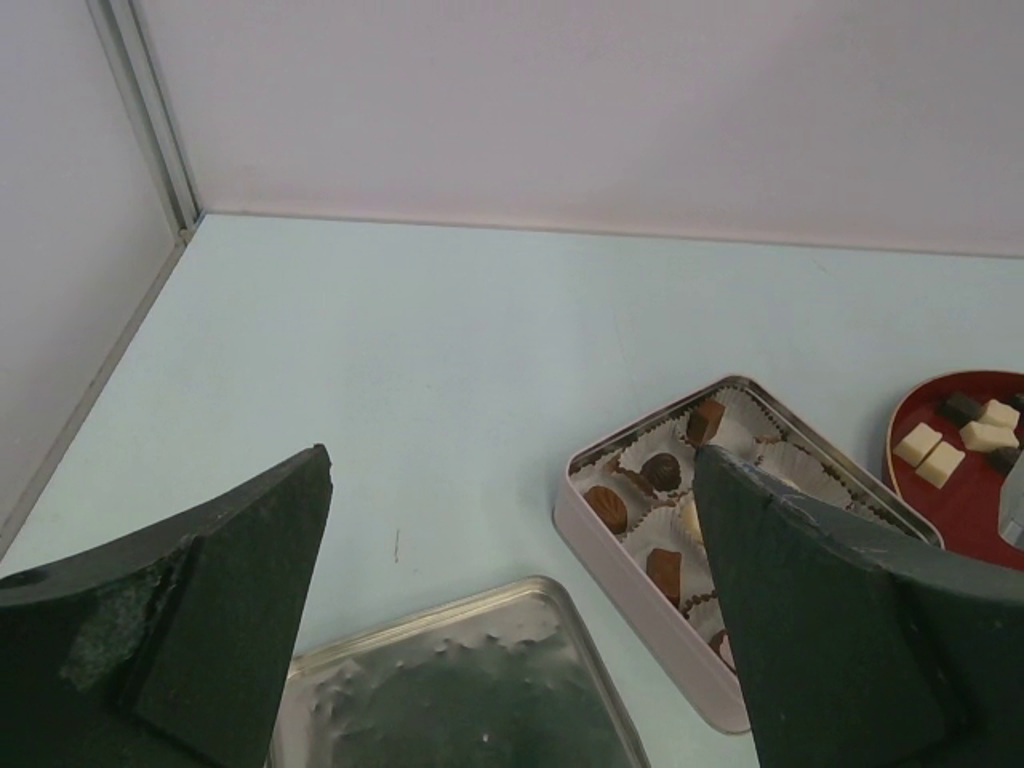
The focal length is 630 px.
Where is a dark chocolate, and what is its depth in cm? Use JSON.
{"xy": [706, 420], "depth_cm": 46.1}
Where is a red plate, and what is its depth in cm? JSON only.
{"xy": [962, 511], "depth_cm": 46.4}
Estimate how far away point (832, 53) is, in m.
0.579
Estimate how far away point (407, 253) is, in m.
0.638
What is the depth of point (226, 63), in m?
0.568
